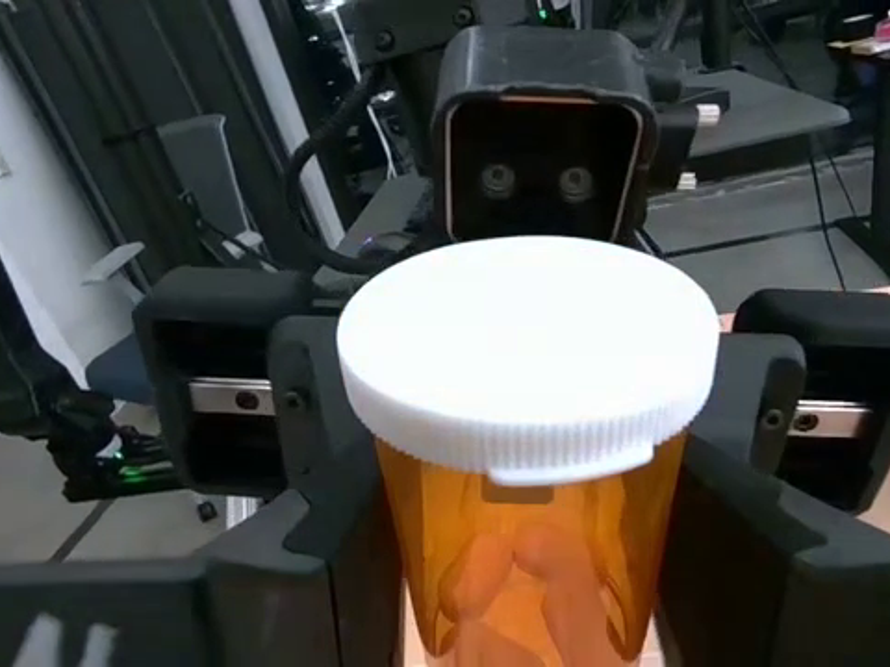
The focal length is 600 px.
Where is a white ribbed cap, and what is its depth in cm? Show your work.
Location: (529, 341)
Edge pixels: (342, 361), (714, 361)
Size in pixels = 714 - 342 = 372 px
Real size ≈ 4.4 cm
Depth = focal length × real size / size in pixels = 600 × 4.4 / 372 = 7.1 cm
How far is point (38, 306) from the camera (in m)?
2.45
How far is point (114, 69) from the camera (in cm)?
44.5
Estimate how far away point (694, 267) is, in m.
2.62
